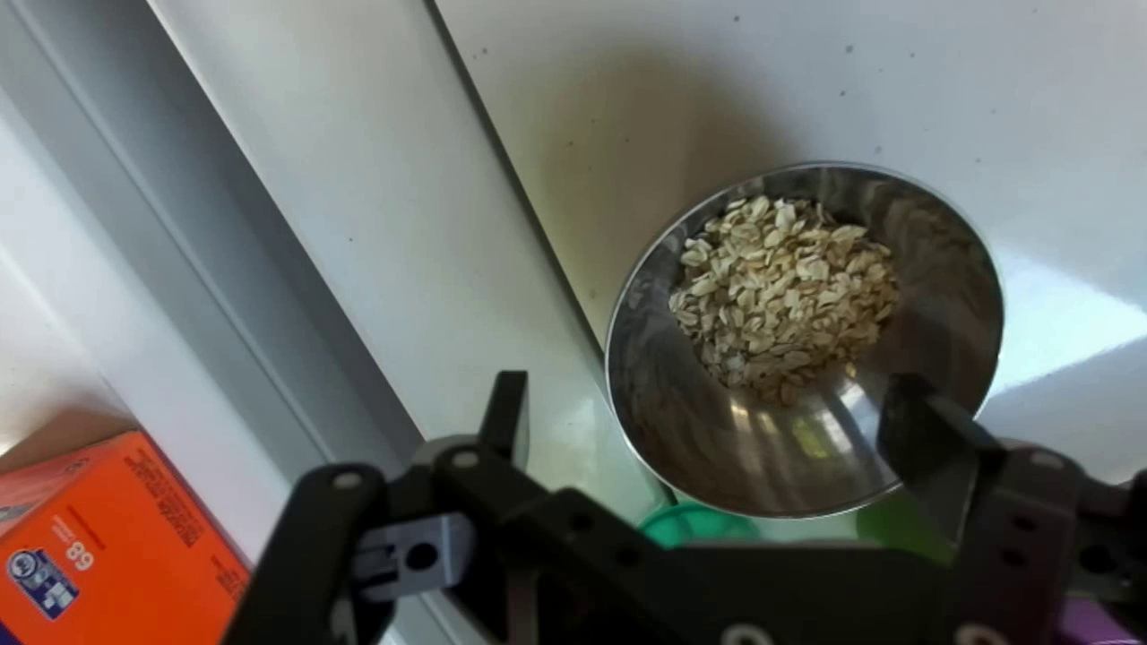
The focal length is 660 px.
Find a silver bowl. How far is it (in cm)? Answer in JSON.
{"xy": [766, 460], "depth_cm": 24.7}
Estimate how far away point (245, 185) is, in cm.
28.8
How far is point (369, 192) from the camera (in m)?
0.248
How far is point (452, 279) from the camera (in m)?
0.261
